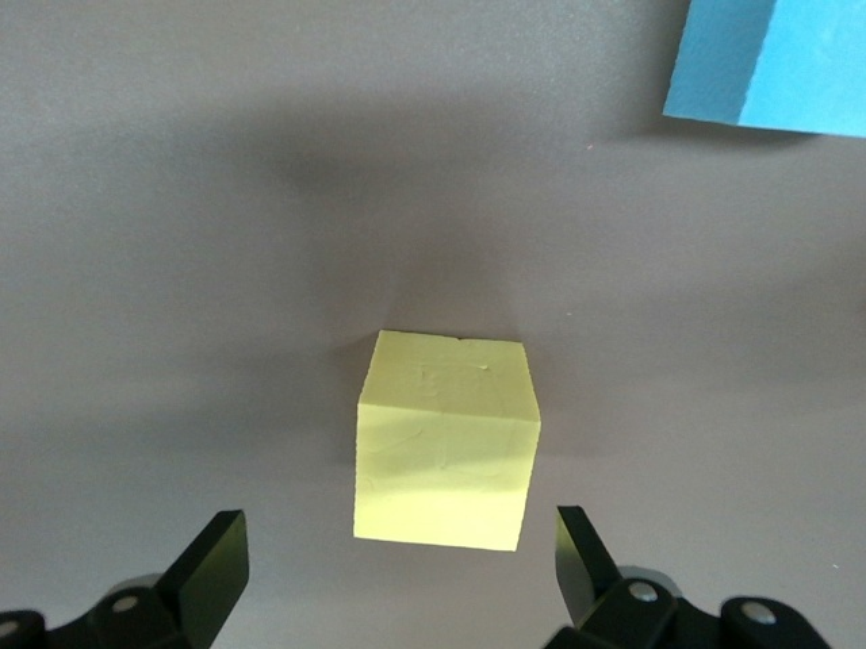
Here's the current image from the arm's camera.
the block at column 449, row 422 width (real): 6 cm.
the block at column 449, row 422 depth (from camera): 18 cm.
